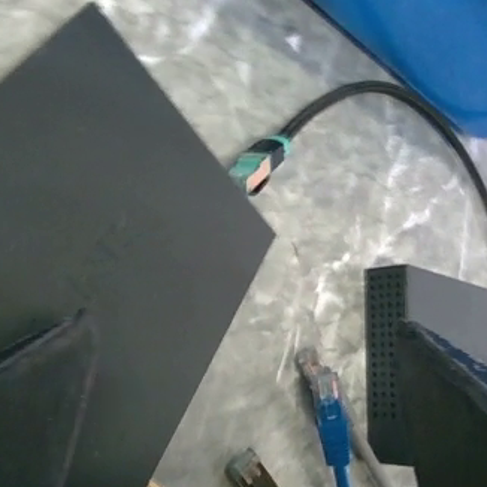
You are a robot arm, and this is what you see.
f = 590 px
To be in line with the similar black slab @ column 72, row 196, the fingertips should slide 1.8in left.
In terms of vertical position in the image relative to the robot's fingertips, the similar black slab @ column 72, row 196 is further up.
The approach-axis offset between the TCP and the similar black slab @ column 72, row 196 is 1.1in.
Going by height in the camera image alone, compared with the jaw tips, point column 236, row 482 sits lower.
